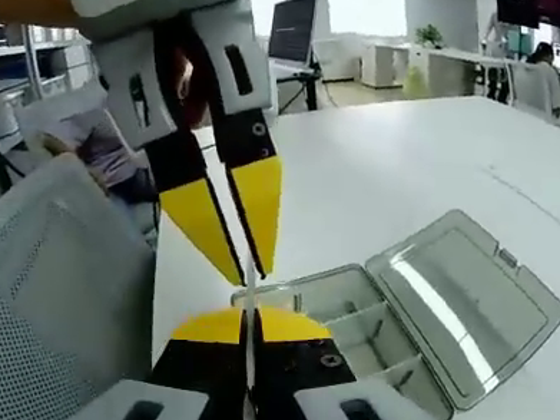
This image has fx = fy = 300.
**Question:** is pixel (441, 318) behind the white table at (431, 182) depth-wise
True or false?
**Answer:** False.

